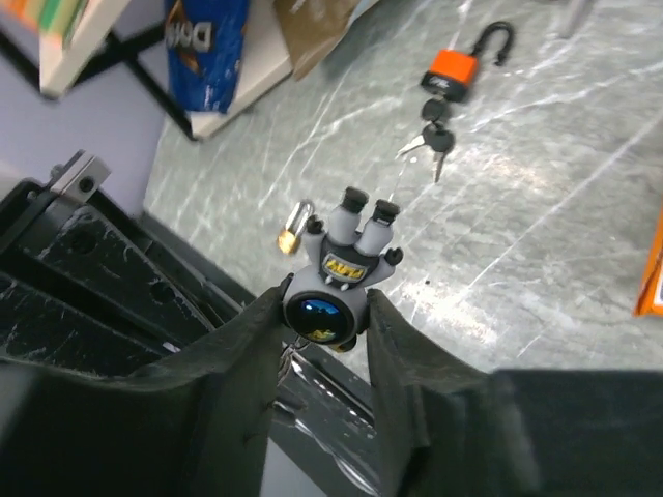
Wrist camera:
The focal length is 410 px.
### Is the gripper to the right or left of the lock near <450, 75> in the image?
left

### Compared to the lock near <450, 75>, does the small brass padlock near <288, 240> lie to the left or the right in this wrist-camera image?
left

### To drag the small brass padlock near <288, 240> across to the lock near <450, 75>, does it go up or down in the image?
up

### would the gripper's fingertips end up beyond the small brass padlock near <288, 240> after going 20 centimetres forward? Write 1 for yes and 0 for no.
0

